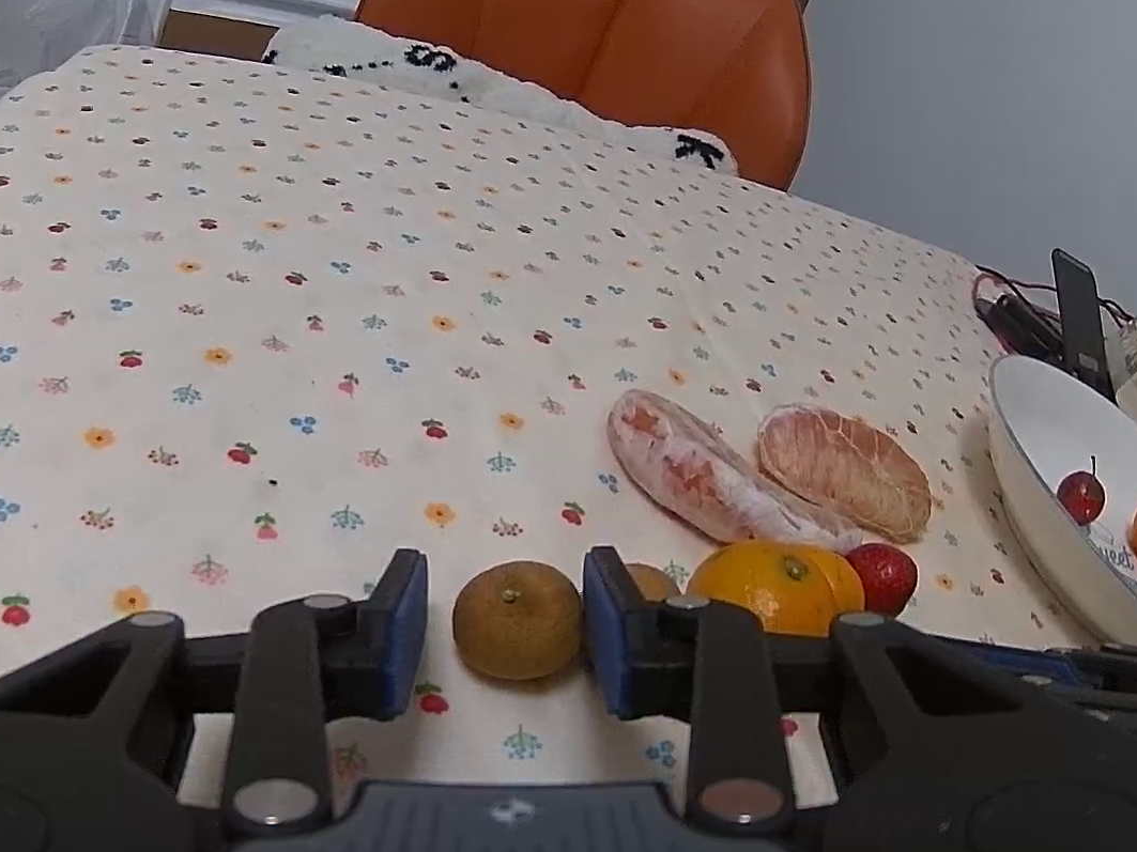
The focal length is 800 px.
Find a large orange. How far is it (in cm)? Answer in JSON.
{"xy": [782, 584], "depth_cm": 16.8}
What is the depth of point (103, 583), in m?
0.15
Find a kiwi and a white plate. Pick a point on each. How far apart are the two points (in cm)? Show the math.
Kiwi: at (515, 613), depth: about 15.6 cm
White plate: at (1049, 420), depth: about 34.0 cm
Difference across the image: about 27.6 cm
Depth difference = 34.0 - 15.6 = 18.4 cm
Straight-line distance = sqrt(difference across the image^2 + depth difference^2) = sqrt(27.6^2 + 18.4^2) = 33.2 cm
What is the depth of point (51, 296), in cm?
21.3
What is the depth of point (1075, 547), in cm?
22.6
